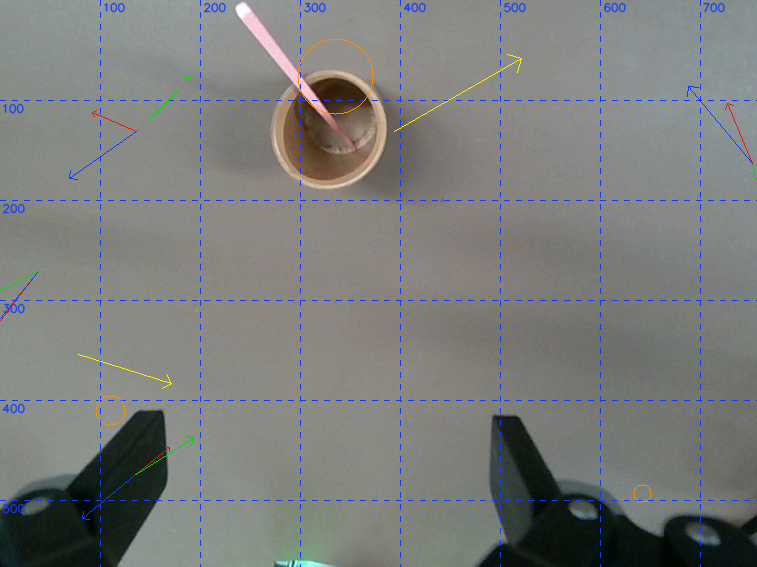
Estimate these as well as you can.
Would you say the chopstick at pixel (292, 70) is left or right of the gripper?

Left

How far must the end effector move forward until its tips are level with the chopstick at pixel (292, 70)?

201 mm

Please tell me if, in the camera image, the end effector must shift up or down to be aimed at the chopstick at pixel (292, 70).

Up

